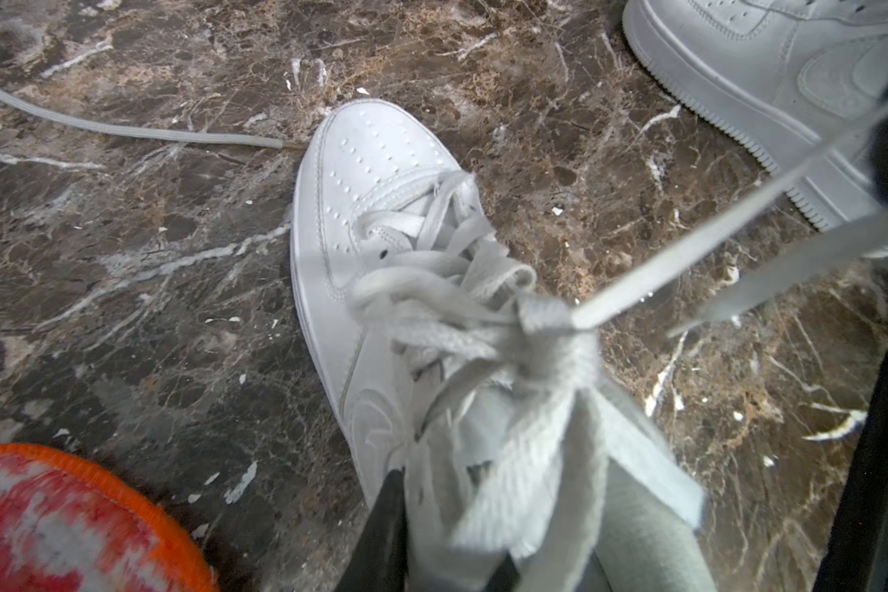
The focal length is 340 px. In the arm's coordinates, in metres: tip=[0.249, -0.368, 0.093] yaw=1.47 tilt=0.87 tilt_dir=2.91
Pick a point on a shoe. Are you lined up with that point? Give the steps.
Shoe: at (780, 67)
Going straight down, the gripper lands at: (426, 482)
Error right in the picture ≈ 0.256 m
Error up in the picture ≈ 0.238 m
Picture right, in the arm's axes = (cos(yaw), sin(yaw)) = (cos(1.47), sin(1.47)) = (0.101, 0.995)
Picture up, in the arm's axes = (-sin(yaw), cos(yaw)) = (-0.995, 0.101)
Move = error right · picture right + error up · picture up = 0.256 · (0.101, 0.995) + 0.238 · (-0.995, 0.101) = (-0.211, 0.279) m
Goal = tip + move = (0.249, -0.368) + (-0.211, 0.279) = (0.038, -0.089) m
Distance to move = √((-0.211)² + 0.279²) = 0.350 m
Lined up (within 0.02 m)? 0.350 ≥ 0.02, so no
